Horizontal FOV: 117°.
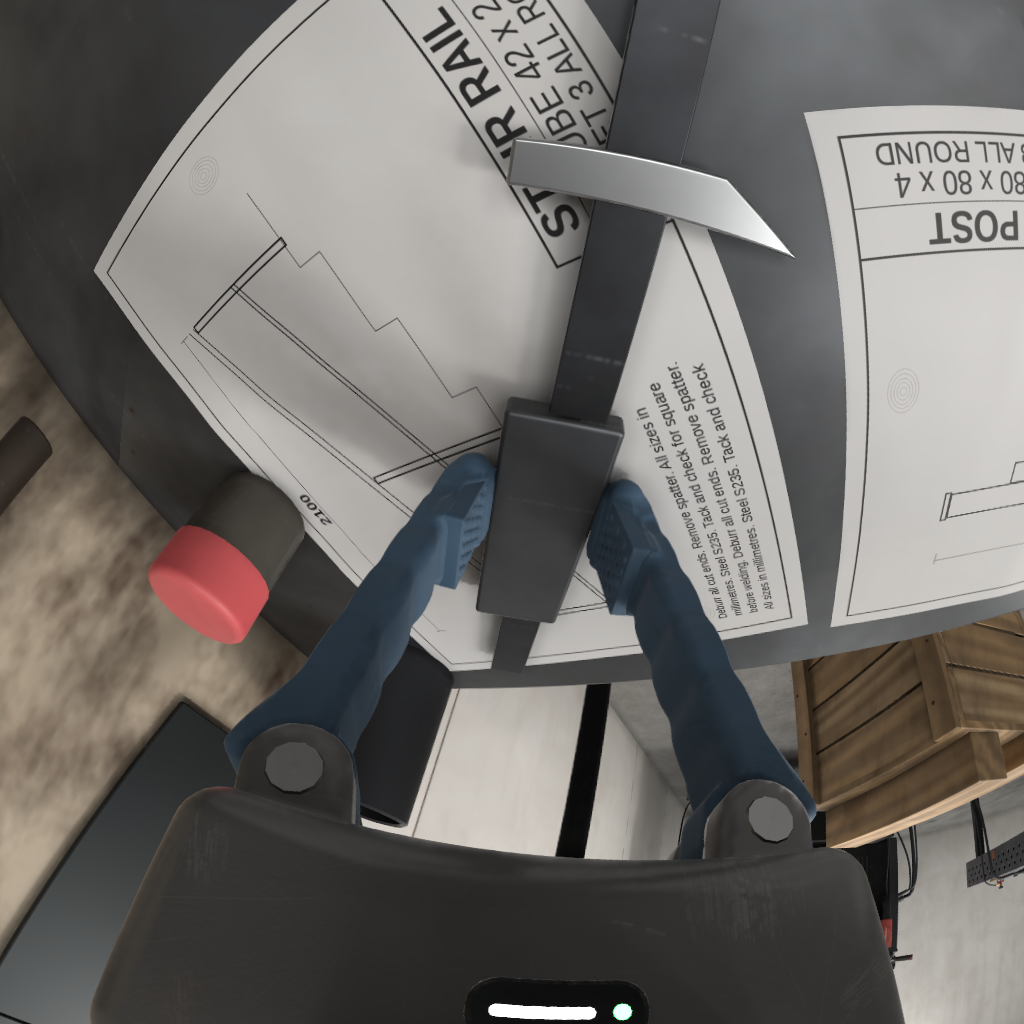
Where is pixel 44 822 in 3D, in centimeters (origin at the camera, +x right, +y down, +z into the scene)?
(-25.0, 16.6, 14.5)

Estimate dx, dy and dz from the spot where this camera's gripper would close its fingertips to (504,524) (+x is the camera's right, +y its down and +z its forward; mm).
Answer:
(-14, 6, 3)

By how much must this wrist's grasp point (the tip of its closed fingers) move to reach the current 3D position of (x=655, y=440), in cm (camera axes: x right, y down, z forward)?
(3.6, -2.2, -1.9)

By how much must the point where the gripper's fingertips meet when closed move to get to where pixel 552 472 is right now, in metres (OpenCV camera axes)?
(0.002, -0.011, -0.017)

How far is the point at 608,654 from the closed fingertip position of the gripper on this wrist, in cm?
11.3

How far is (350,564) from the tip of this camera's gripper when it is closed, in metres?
0.12

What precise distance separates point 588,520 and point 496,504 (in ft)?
0.11

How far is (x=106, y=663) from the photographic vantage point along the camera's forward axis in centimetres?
21.2

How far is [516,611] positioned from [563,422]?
0.336 feet

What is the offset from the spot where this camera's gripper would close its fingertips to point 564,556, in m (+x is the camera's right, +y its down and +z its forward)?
(0.009, 0.018, 0.012)

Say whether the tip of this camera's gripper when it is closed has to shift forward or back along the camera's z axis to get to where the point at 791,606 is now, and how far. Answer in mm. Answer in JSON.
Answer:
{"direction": "forward", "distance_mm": 20}

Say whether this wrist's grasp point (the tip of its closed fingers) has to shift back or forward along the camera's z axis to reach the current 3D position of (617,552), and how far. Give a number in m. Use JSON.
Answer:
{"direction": "back", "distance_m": 0.026}

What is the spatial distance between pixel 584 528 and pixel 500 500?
3.2 centimetres

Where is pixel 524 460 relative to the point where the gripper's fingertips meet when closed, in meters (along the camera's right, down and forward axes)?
(-0.007, -0.015, -0.019)

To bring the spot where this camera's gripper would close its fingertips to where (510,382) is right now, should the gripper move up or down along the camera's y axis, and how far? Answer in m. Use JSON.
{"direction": "up", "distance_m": 0.040}

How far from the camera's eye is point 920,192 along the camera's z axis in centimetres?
8.1

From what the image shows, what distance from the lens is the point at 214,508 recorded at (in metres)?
0.20

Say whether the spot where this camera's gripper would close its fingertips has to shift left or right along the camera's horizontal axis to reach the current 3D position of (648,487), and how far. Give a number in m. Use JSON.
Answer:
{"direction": "right", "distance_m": 0.037}

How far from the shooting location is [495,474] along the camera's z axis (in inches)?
6.46

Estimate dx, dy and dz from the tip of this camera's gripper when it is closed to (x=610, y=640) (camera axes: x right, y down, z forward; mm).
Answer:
(38, 65, 65)
